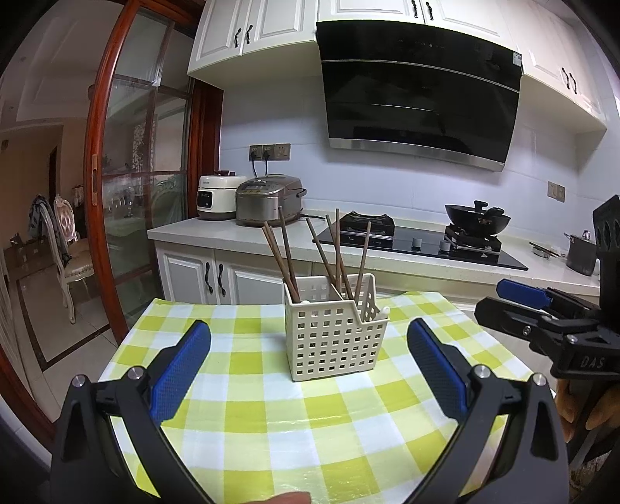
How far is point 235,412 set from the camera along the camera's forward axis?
27.1cm

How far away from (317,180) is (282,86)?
2.027 feet

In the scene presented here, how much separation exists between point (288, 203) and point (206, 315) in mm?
646

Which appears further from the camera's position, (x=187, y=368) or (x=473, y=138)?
(x=473, y=138)

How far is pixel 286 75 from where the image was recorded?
1.052m

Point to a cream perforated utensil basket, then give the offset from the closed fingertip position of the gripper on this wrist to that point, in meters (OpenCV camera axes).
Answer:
[333, 341], offset (0.034, 0.087, 0.193)

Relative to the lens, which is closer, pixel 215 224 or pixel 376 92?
pixel 376 92

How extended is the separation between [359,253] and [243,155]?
1029mm

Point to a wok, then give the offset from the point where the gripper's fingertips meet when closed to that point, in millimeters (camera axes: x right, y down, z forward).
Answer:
(476, 218), offset (615, -169, 585)

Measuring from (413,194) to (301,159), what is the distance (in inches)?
24.49

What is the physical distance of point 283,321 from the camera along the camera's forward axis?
0.504 m

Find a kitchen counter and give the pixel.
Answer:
(232, 232)

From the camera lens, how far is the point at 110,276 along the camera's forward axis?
0.821 meters

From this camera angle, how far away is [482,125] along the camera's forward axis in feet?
2.440

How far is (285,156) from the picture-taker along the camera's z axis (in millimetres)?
1254

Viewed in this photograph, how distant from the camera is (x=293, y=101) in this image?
1.146 m

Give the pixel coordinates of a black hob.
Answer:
(426,240)

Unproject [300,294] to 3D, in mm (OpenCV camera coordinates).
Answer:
(-13, 61, 373)

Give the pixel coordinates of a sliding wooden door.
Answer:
(104, 154)

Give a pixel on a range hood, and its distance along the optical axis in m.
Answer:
(419, 89), 0.748 m

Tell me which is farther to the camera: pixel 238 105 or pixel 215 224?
pixel 238 105

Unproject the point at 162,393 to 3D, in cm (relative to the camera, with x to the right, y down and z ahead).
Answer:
(-5.3, 5.0, 6.4)

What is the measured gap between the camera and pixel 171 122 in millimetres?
1067
